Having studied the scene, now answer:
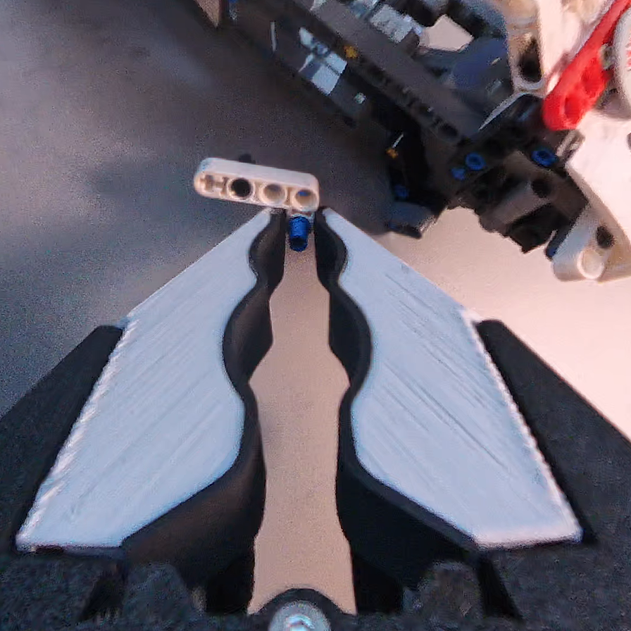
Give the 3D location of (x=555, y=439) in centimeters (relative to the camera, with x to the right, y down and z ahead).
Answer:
(3.2, 1.6, 7.8)

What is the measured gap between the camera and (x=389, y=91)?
142 millimetres

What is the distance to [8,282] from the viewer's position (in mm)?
147

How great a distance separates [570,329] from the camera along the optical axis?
203mm

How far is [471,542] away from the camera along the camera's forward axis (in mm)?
66

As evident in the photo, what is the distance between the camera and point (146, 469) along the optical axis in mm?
73

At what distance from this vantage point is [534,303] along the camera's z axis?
7.83 inches

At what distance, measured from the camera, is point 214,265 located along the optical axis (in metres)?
0.109

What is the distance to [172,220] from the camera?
6.36 inches

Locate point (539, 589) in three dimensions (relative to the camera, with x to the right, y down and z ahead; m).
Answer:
(0.023, 0.028, 0.062)

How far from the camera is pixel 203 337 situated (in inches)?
3.66
